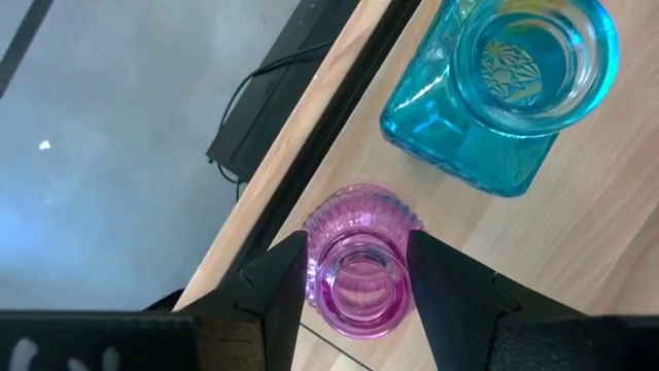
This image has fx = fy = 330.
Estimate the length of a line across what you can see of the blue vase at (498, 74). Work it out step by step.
Actual size ≈ 6.1 cm
Edge pixels: (426, 34), (579, 120)
Size in the image = √((579 − 426)² + (120 − 34)²) = 176 px
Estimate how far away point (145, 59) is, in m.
1.191
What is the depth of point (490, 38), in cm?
10.1
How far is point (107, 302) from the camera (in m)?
1.234
